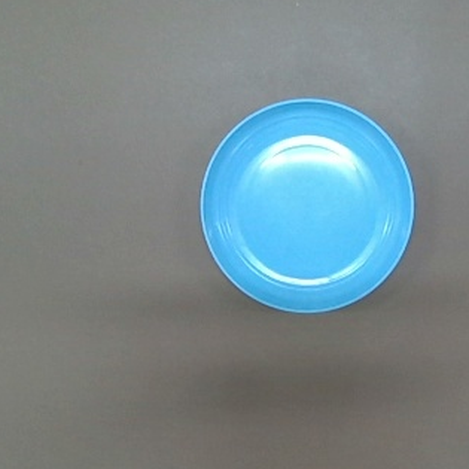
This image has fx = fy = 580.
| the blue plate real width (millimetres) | 196 |
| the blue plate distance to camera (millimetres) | 547 |
